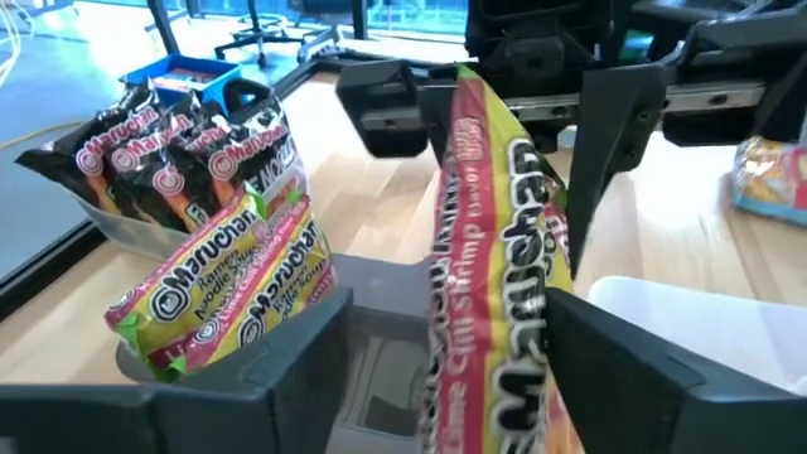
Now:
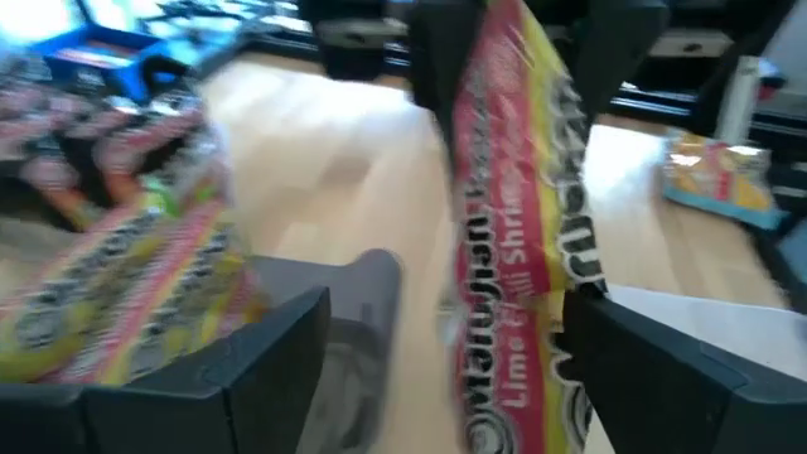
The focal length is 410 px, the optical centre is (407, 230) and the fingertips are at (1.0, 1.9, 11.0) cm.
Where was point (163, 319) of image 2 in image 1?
[263, 302]
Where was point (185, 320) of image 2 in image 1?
[280, 304]
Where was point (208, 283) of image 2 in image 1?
[298, 273]
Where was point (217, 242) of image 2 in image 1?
[304, 239]
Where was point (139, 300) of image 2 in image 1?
[244, 285]
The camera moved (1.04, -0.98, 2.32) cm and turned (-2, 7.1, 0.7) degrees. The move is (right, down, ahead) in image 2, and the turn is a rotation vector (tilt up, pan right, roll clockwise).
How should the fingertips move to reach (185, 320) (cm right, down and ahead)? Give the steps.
Same point in image 1: (280, 304)
Lens distortion: small
With the camera's turn undone = (280, 304) rotated by (2, -7.1, -0.7) degrees = (224, 294)
Parallax in x = 224 - 185 = 39 px
Pixels from centre = 224 - 407 = -183 px
Depth = (focal length · move right - pixels from centre · move ahead) / parallax = (410 · 1.04 - (-183) · 2.32) / 39 = (426.4 - (-424.56)) / 39 = 850.96 / 39 = 21.8 cm
Right of the camera = (x - centre x) · depth / focal length = (185 - 407) · 21.8 / 410 = -11.8 cm
Down from the camera = (y - centre y) · depth / focal length = (320 - 230) · 21.8 / 410 = 4.8 cm
From the fingertips = (right, down, depth) - fingertips = (-11.8, 4.8, 21.8) - (1.0, 1.9, 11.0) = (-12.8, 2.9, 10.8) cm
If I closed now, would that point be between the fingertips? no
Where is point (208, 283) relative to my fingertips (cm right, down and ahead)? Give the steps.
Same point in image 1: (298, 273)
Lens distortion: small
With the camera's turn undone = (298, 273) rotated by (2, -7.1, -0.7) degrees = (242, 262)
Parallax in x = 242 - 208 = 34 px
Pixels from centre = 242 - 407 = -165 px
Depth = (focal length · move right - pixels from centre · move ahead) / parallax = (410 · 1.04 - (-165) · 2.32) / 34 = (426.4 - (-382.8)) / 34 = 809.2 / 34 = 23.8 cm
Right of the camera = (x - centre x) · depth / focal length = (208 - 407) · 23.8 / 410 = -11.6 cm
Down from the camera = (y - centre y) · depth / focal length = (283 - 230) · 23.8 / 410 = 3.1 cm
From the fingertips = (right, down, depth) - fingertips = (-11.6, 3.1, 23.8) - (1.0, 1.9, 11.0) = (-12.6, 1.2, 12.8) cm
If I closed now, would that point be between the fingertips? no
